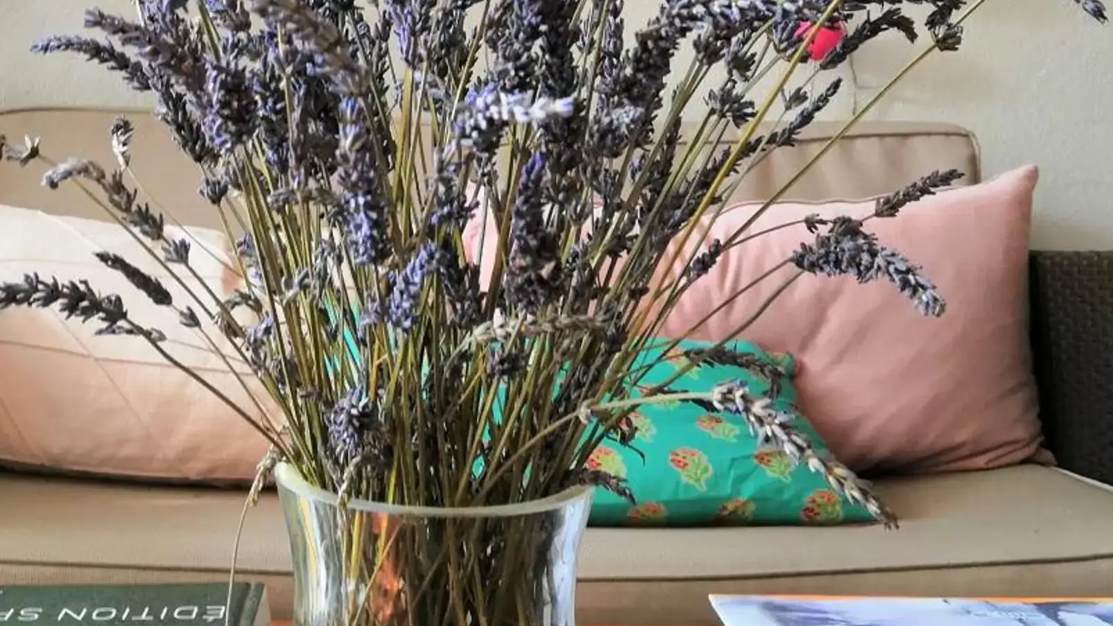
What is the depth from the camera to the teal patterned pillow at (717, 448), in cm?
139.9
